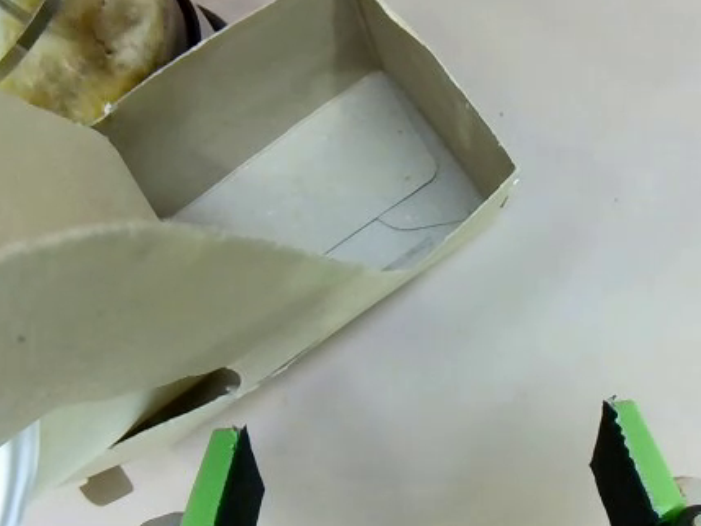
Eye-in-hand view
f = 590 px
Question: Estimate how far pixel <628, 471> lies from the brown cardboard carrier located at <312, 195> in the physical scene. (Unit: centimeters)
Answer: Between the brown cardboard carrier located at <312, 195> and pixel <628, 471>, the distance is 17.8 centimetres.

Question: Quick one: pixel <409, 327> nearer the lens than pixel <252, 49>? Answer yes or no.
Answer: no

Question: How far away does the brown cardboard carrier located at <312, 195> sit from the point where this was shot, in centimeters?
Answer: The estimated depth of the brown cardboard carrier located at <312, 195> from the camera is 25.2 centimetres.

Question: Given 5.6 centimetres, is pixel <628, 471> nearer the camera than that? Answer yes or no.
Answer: no

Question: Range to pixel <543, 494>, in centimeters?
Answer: The camera sees pixel <543, 494> at a depth of 22.0 centimetres.

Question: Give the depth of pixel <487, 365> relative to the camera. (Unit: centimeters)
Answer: Looking through the camera, pixel <487, 365> is about 23.0 centimetres away.

